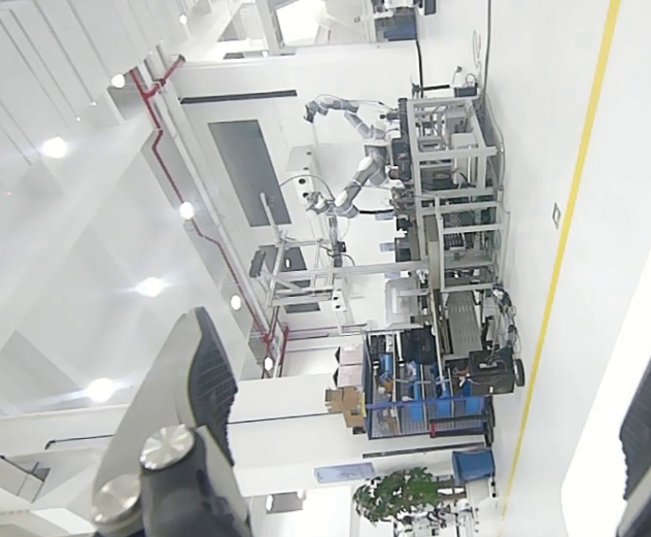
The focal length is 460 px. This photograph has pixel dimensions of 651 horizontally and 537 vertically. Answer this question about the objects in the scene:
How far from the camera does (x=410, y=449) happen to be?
225.59 inches

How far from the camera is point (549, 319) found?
2.89 m

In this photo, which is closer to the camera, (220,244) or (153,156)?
(153,156)

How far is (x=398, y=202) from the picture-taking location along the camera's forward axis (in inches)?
163.22

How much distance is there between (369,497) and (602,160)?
533.9 cm

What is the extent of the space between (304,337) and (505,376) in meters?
4.31

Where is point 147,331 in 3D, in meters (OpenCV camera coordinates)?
(-2.296, 0.876, 7.004)

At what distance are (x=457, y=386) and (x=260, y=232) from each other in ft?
13.35

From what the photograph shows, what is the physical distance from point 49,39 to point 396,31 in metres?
3.90

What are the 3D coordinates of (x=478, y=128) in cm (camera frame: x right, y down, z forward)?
(136.4, -123.5, 386.4)

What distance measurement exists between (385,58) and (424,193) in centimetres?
301.7

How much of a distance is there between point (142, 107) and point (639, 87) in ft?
19.63

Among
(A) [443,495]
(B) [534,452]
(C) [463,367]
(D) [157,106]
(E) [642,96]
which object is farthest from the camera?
(D) [157,106]

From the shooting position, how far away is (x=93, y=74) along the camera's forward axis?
191.28 inches

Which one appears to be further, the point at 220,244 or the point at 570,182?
the point at 220,244

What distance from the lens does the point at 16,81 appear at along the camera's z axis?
4.25 metres

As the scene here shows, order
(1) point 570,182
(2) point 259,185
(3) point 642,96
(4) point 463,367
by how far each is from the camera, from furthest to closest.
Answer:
(2) point 259,185 > (4) point 463,367 > (1) point 570,182 > (3) point 642,96

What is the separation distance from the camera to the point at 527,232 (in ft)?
10.61

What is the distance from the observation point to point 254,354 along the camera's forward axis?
8.27 metres

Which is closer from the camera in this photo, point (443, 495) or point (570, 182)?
point (570, 182)

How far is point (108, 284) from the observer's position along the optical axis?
21.298 feet

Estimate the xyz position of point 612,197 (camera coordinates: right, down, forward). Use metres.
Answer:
(1.291, -0.323, 1.830)

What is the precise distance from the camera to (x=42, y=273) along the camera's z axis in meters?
5.12
